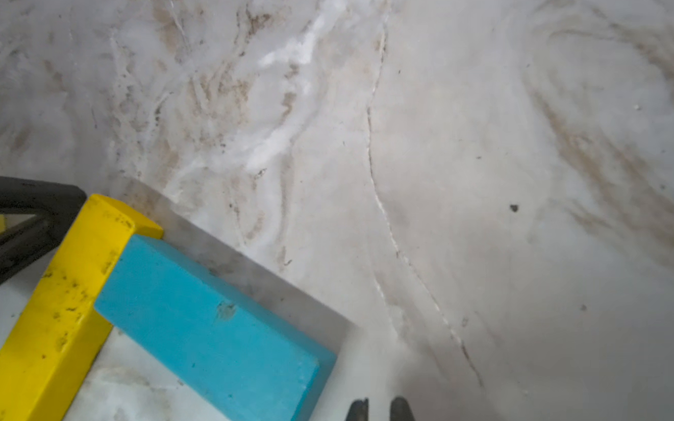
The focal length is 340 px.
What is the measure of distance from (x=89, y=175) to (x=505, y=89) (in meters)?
0.189

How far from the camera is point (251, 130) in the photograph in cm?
15.4

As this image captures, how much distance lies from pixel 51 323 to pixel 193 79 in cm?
11.0

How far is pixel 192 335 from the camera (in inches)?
4.78

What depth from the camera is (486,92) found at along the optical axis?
12.2 centimetres

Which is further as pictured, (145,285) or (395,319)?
(145,285)

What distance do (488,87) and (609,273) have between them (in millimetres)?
71

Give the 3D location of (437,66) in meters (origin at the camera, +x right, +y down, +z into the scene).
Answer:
(0.040, -0.052, 0.131)

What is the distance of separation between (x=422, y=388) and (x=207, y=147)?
12.6 centimetres

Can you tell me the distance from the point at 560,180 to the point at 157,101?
0.582ft

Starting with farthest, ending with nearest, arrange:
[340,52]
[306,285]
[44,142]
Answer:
[44,142]
[340,52]
[306,285]

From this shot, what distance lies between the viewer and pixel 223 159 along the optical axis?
0.155 meters

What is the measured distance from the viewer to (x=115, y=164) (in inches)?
6.92

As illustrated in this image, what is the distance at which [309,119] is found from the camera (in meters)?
0.145

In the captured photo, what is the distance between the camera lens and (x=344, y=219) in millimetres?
129

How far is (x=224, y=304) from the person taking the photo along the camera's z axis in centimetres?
12.0

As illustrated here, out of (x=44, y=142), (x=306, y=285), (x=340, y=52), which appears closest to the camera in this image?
(x=306, y=285)

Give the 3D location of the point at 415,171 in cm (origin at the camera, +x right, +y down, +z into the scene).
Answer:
(2.9, -1.3, 12.4)

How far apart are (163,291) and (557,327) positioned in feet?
0.434

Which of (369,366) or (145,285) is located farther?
(145,285)

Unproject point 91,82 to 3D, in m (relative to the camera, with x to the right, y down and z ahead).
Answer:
(-0.124, -0.061, 0.196)

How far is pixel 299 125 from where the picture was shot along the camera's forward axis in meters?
0.146

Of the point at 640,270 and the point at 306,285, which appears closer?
the point at 640,270
